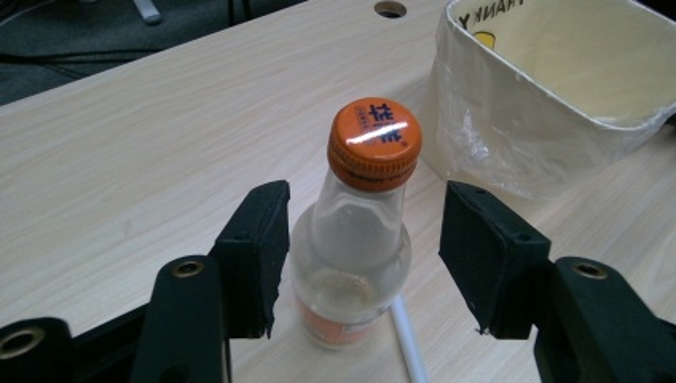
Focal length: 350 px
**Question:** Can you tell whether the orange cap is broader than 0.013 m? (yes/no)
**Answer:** Yes.

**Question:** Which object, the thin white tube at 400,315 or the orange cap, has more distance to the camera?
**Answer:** thin white tube

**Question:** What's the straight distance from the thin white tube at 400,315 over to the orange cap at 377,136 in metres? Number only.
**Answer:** 0.210

